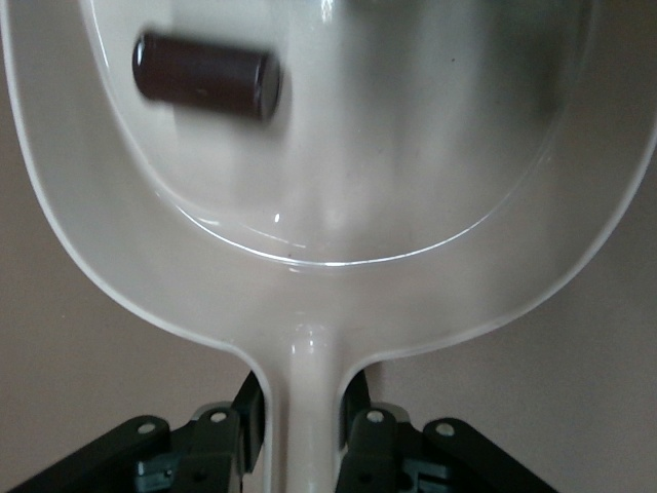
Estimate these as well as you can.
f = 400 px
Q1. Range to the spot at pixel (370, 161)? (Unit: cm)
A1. 18.4 centimeters or so.

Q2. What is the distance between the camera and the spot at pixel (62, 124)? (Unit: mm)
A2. Somewhere near 155 millimeters.

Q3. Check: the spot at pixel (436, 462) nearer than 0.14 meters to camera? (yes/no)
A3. yes

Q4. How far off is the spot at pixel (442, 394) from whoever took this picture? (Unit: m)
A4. Roughly 0.205 meters.

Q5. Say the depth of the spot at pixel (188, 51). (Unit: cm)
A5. Close to 16.2 centimeters.

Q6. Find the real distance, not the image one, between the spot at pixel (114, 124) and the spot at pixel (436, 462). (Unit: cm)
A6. Looks like 18.6 centimeters.

